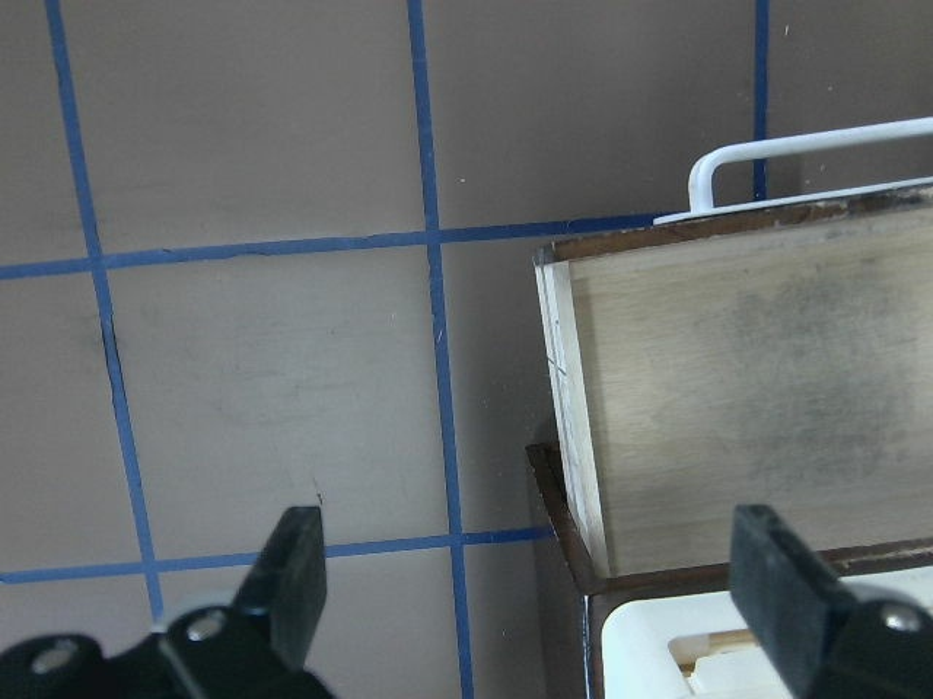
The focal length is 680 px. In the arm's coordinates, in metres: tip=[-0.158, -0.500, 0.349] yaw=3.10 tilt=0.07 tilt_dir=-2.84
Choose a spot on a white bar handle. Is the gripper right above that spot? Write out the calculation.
White bar handle: pixel (701, 168)
Going straight down, the gripper lands at: (473, 315)
Error right in the picture ~ 0.110 m
Error up in the picture ~ 0.092 m
Picture right, in the arm's axes = (cos(yaw), sin(yaw)) = (cos(3.10), sin(3.10)) = (-0.999, 0.042)
Picture up, in the arm's axes = (-sin(yaw), cos(yaw)) = (-0.042, -0.999)
Move = error right * picture right + error up * picture up = 0.110 * (-0.999, 0.042) + 0.092 * (-0.042, -0.999) = (-0.114, -0.087) m
Target = tip + move = (-0.158, -0.500) + (-0.114, -0.087) = (-0.272, -0.587) m
Distance to move = sqrt((-0.114)**2 + (-0.087)**2) = 0.143 m
Lined up (within 0.02 m)? 0.143 >= 0.02, so no
